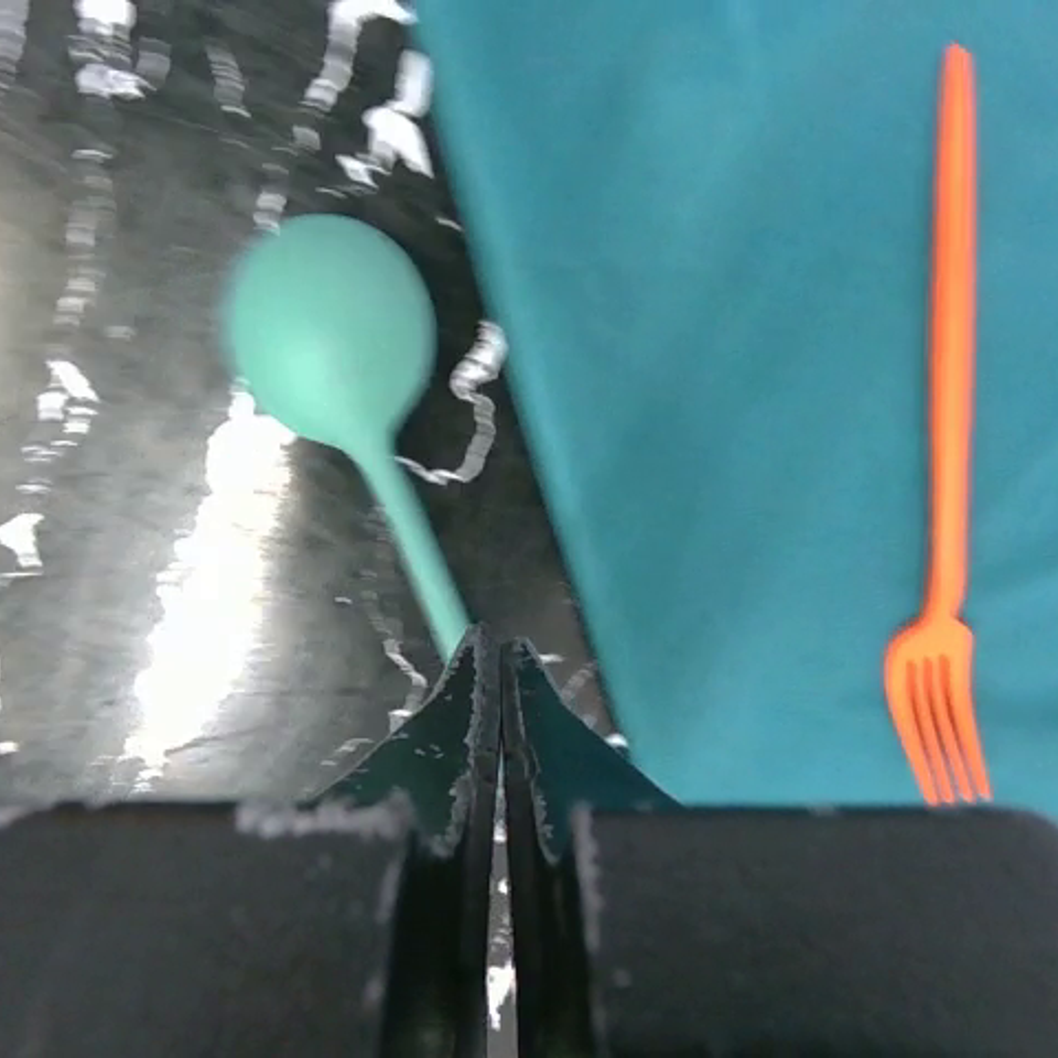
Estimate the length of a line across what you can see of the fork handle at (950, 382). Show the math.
Actual span ≈ 13.2 cm
Opposite edges: (947, 613), (956, 45)
Span in pixels = √((956 − 947)² + (613 − 45)²) = 568 px
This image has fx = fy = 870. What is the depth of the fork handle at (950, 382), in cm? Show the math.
Distance from the camera = focal length × actual span / span in pixels = 870 × 13.2 / 568 = 20.2 cm
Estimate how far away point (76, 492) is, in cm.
18.2
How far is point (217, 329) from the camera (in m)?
0.18
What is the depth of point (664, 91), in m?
0.18
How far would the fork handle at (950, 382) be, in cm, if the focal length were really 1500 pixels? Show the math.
Distance from the camera = focal length × actual span / span in pixels = 1500 × 13.2 / 568 = 34.9 cm
